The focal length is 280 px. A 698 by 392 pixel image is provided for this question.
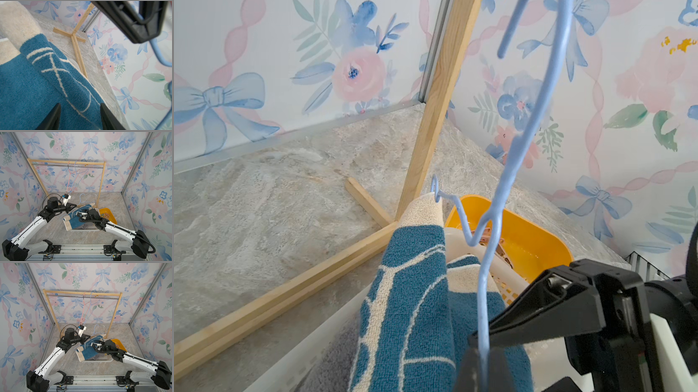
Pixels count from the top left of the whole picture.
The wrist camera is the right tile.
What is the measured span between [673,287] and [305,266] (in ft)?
1.409

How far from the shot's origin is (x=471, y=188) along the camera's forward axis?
0.661 m

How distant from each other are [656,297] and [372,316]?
0.188m

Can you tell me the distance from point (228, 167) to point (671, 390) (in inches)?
23.62

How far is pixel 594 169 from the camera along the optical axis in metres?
0.664

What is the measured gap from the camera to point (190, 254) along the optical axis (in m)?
0.408

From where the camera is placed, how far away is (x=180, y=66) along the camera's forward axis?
45.0 cm

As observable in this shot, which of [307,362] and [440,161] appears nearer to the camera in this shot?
[307,362]

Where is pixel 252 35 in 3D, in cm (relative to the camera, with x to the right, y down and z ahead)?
(-27.1, -23.0, 48.9)

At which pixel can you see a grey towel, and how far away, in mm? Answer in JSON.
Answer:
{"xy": [322, 380], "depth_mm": 221}

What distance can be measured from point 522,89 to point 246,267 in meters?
0.654

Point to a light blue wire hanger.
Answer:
(542,104)

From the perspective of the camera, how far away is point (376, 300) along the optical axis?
0.720 ft

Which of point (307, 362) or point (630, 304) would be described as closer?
point (630, 304)

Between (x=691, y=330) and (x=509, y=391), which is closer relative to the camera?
(x=509, y=391)

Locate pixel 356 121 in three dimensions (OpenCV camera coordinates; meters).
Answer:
(-0.175, -0.163, 0.706)

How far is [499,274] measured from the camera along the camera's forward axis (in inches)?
15.29

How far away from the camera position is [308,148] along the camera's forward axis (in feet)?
1.958

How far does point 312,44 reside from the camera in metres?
0.564
